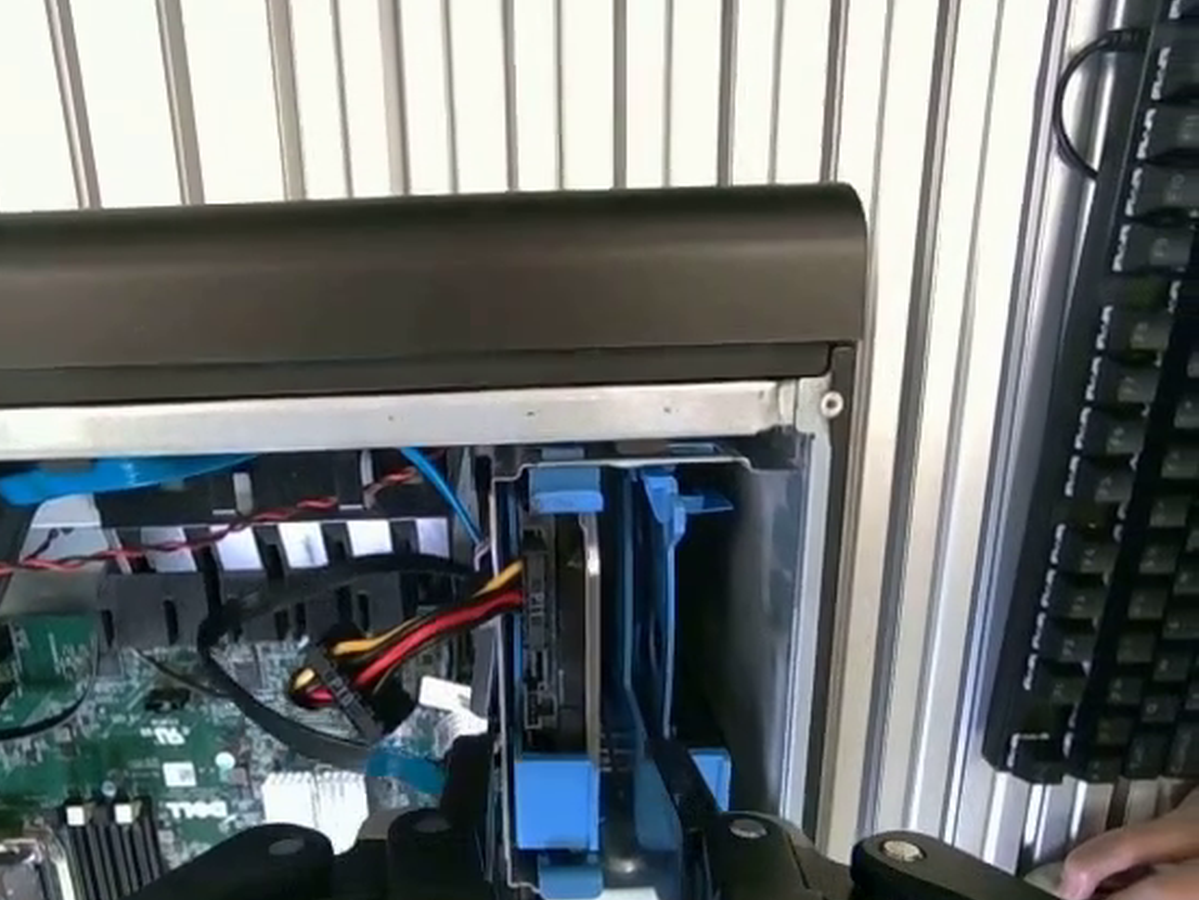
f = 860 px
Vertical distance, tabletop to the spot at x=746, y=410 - 176 millimeters
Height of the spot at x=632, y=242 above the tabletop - 176 millimeters
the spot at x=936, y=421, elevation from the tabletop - 0 millimeters
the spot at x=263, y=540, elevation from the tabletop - 104 millimeters
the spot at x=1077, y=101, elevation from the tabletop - 0 millimeters
